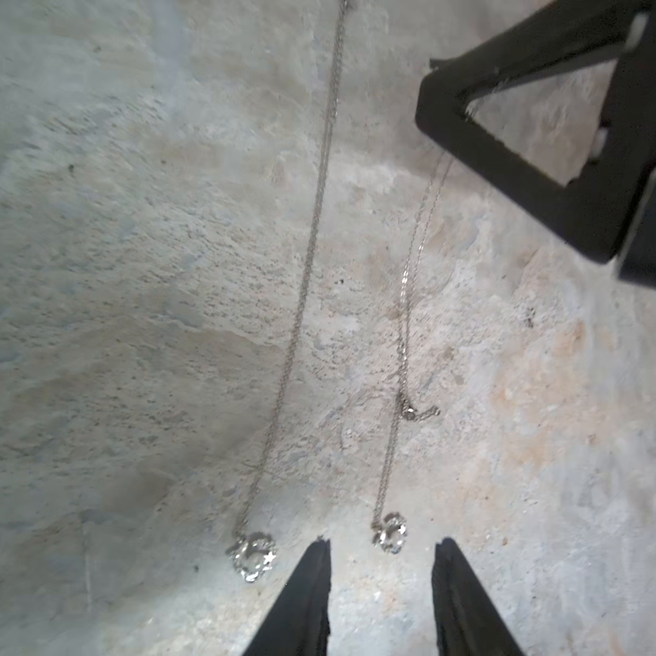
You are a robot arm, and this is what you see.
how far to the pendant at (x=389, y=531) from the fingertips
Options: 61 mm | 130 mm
61 mm
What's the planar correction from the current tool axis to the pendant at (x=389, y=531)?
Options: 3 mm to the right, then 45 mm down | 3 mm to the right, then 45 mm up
3 mm to the right, then 45 mm down
